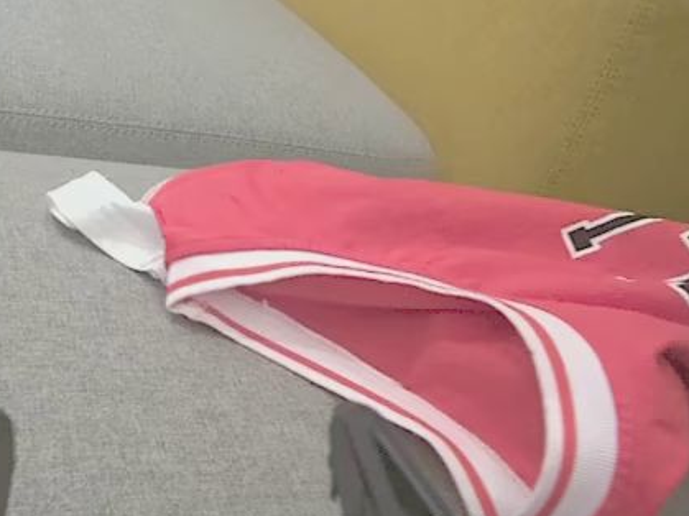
Query: Measure how far the surface at x=522, y=326 and the garment near x=513, y=327 are from each other.
Result: 0.3 in.
Query: What's the distance from my viewpoint to the garment near x=513, y=327?
A. 22.0 in B. 10.9 in
Result: B. 10.9 in
Query: camera to the surface at x=582, y=102 distance pls
A. 62.1 in B. 28.8 in C. 133.9 in D. 13.3 in
Result: B. 28.8 in
Query: Estimate the camera's range to the surface at x=78, y=492.
A. 8.3 in B. 4.5 in C. 2.4 in D. 1.3 in
Result: A. 8.3 in
Query: Estimate, in the real 3D scene, the distance from the surface at x=582, y=102 to the surface at x=684, y=498.
A. 18.8 in B. 61.8 in C. 27.9 in D. 41.5 in
Result: A. 18.8 in
